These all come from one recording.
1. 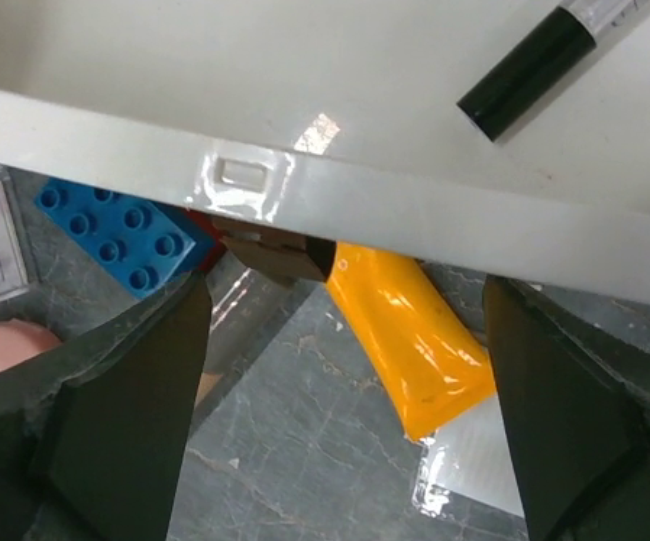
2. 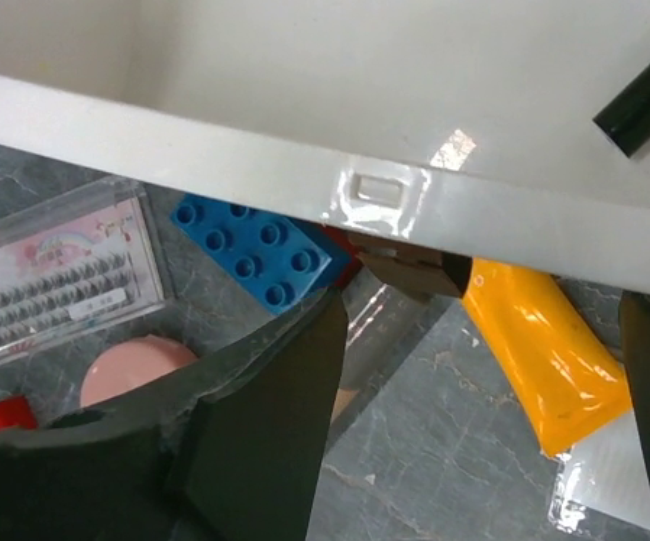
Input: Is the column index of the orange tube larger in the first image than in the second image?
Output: No
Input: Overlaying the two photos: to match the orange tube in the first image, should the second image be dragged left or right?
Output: Left
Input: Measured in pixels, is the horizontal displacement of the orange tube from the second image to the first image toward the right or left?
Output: Left
